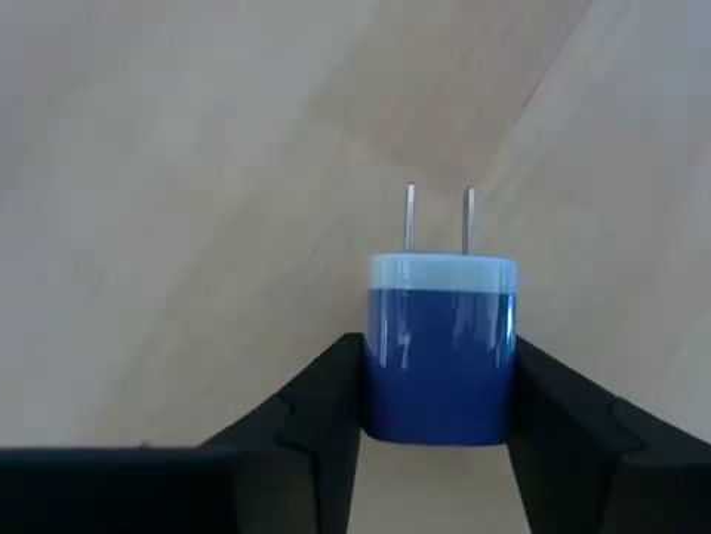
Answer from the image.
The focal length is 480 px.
distance from camera to the lavender-blue plug block at (x=440, y=353)	3.4 inches
line length point (x=123, y=82) to the lavender-blue plug block at (x=440, y=353)	4.0 inches
depth at point (x=172, y=163)	4.7 inches
straight-line distance point (x=365, y=482) to point (x=317, y=435)	2.3 inches
